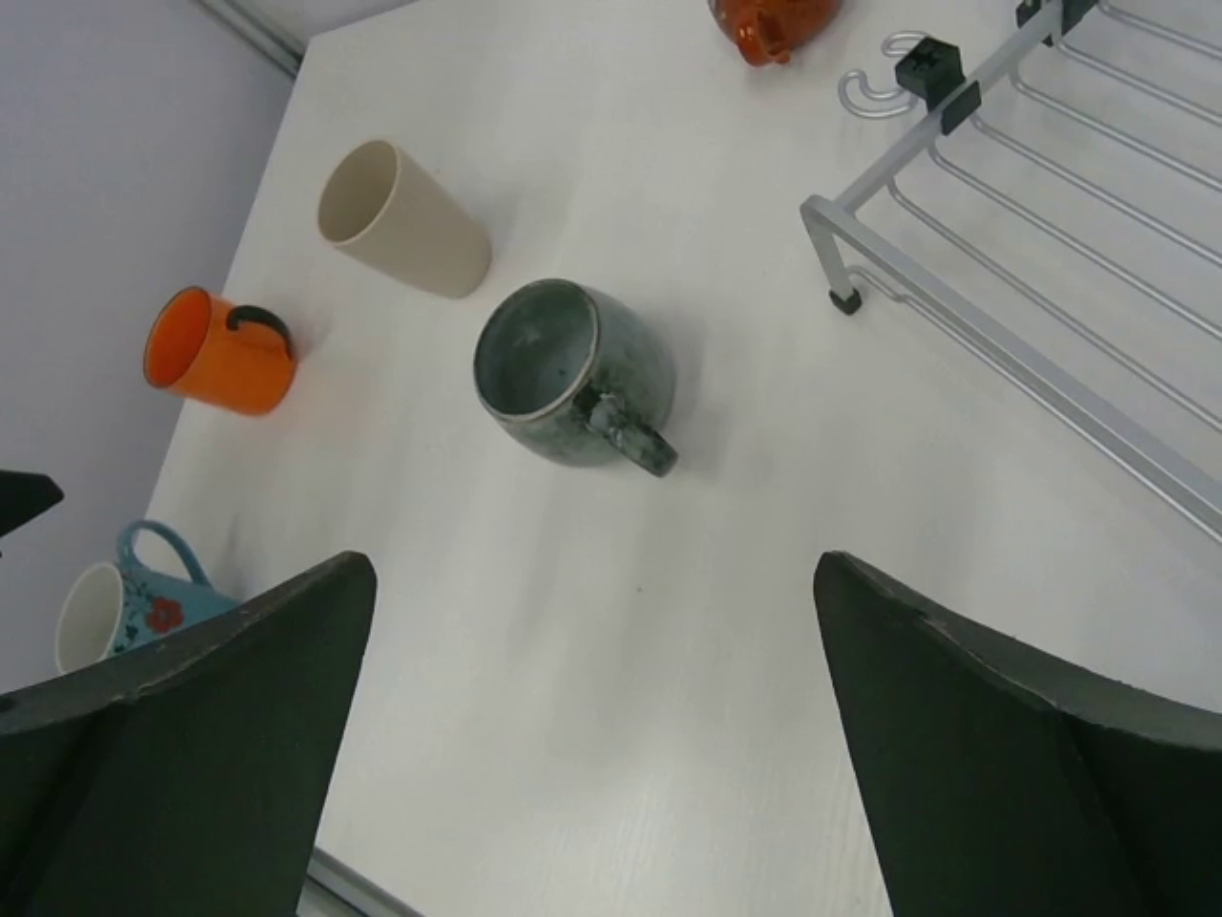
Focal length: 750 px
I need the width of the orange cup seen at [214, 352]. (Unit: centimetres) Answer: Just about 11.6 centimetres.
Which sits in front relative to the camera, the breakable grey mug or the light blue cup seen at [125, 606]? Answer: I'd say the breakable grey mug.
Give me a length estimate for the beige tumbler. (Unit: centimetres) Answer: About 12.1 centimetres, I think.
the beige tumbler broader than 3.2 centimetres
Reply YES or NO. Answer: YES
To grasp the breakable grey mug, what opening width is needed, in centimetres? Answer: The breakable grey mug: about 11.0 centimetres.
